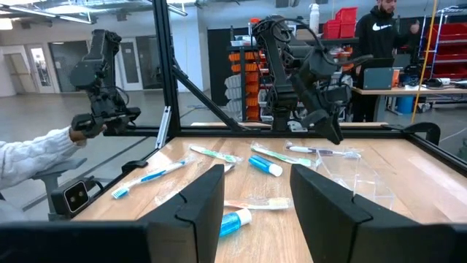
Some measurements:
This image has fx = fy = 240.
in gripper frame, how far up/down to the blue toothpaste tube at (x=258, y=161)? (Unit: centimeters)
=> 20.0 cm down
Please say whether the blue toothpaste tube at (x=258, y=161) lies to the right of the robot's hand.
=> Yes
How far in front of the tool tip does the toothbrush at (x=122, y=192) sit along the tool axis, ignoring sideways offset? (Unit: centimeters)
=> ~29.2 cm
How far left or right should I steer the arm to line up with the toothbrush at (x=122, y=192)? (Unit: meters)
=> 0.231 m to the left
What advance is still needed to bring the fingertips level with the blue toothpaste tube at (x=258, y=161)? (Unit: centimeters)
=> ~39.5 cm
